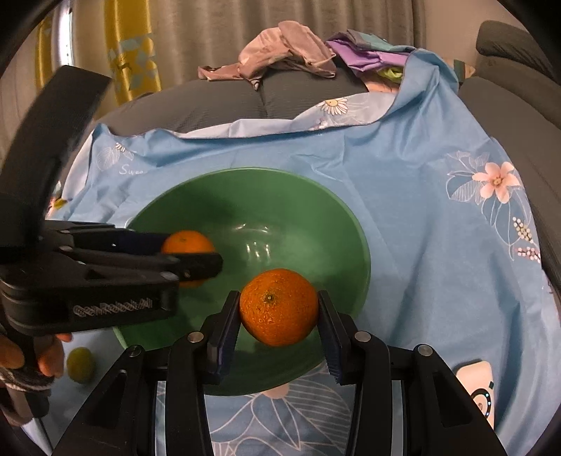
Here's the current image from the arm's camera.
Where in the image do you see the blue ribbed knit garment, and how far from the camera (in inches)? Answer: I can't tell, because I don't see any blue ribbed knit garment.
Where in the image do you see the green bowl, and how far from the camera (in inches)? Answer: (316,210), 8.3 in
